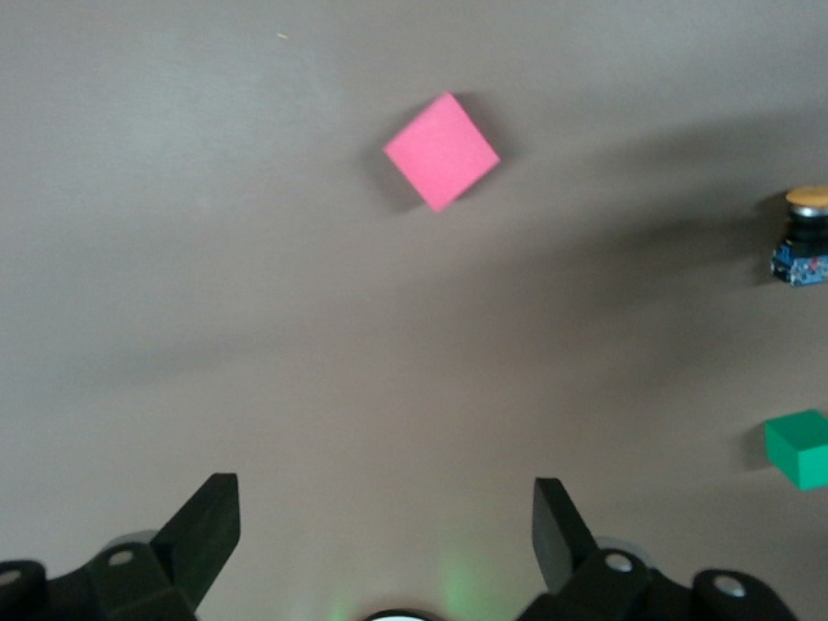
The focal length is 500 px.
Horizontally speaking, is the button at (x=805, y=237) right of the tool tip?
Yes.
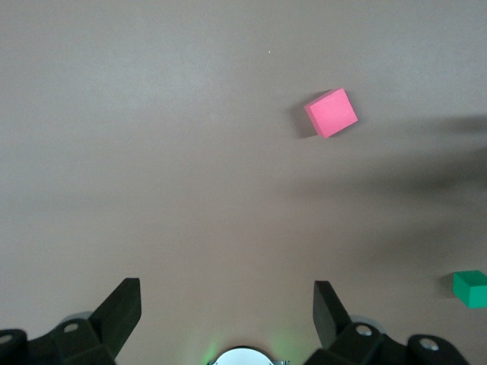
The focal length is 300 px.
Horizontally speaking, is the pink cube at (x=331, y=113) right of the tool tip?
Yes.
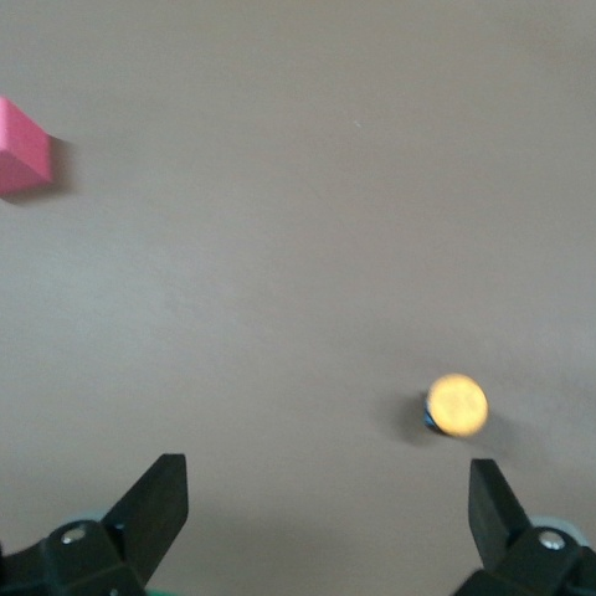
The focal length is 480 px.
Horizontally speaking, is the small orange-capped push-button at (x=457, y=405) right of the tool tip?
Yes.
